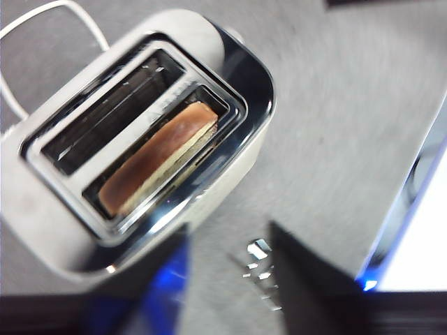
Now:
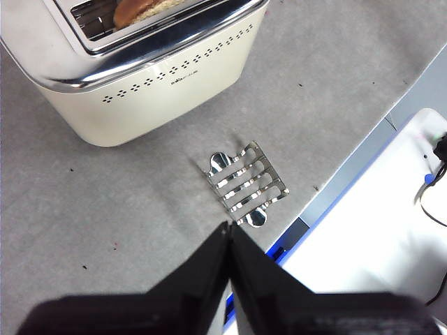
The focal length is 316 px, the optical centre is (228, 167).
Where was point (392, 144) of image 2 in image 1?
[437, 178]
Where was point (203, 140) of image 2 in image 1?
[236, 230]
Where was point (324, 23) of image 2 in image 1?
[329, 65]
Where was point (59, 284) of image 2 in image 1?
out of view
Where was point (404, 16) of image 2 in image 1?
[413, 29]
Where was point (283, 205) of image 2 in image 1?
hidden
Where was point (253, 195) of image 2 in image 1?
hidden
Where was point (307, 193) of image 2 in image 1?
[357, 262]
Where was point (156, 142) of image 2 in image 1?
[190, 246]
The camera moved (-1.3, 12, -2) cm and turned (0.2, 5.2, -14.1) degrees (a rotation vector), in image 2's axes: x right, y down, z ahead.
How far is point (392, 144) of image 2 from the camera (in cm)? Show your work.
In image 1: (437, 178)
Lens distortion: small
With the camera's turn undone = (437, 178) rotated by (-0.2, -5.2, 14.1) degrees = (390, 223)
Disparity in y = 223 - 144 = 79 px
Pixels from centre = 223 - 167 = 56 px
Depth = (focal length * move down - pixels from centre * move ahead) / disparity = (316 * 12 - 56 * (-2)) / 79 = (3792 - (-112)) / 79 = 3904 / 79 = 49.4 cm
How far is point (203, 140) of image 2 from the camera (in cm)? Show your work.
In image 1: (236, 230)
Lens distortion: small
With the camera's turn undone = (236, 230) rotated by (-0.2, -5.2, 14.1) degrees = (192, 228)
Disparity in y = 228 - 140 = 88 px
Pixels from centre = 228 - 167 = 61 px
Depth = (focal length * move down - pixels from centre * move ahead) / disparity = (316 * 12 - 61 * (-2)) / 88 = (3792 - (-122)) / 88 = 3914 / 88 = 44.5 cm
